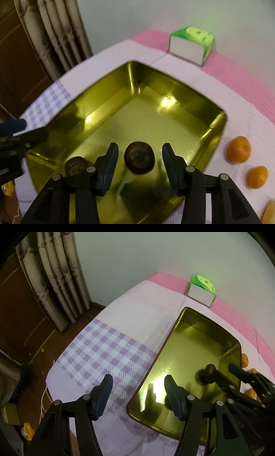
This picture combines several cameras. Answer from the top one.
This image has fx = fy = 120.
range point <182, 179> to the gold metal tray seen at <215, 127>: 11.7cm
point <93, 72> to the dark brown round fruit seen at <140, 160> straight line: 22.6cm
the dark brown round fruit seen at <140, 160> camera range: 12.6cm
